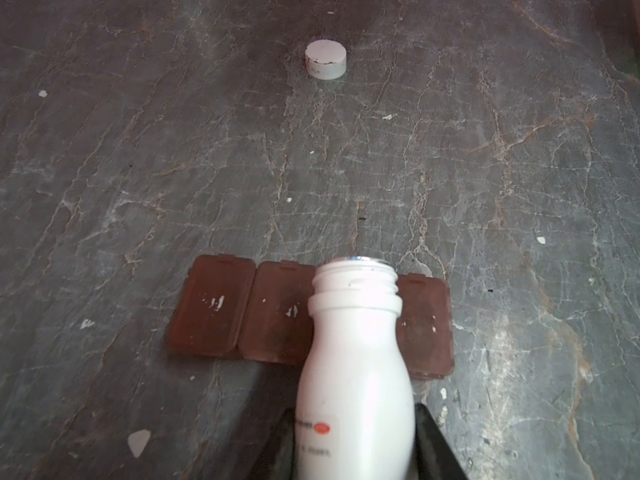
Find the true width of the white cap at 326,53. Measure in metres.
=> Looks like 0.031 metres.
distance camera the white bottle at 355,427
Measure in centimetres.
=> Its depth is about 7.1 centimetres.
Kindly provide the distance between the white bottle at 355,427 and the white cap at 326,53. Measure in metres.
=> Just about 0.241 metres.
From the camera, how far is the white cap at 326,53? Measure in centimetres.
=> About 22.8 centimetres from the camera.
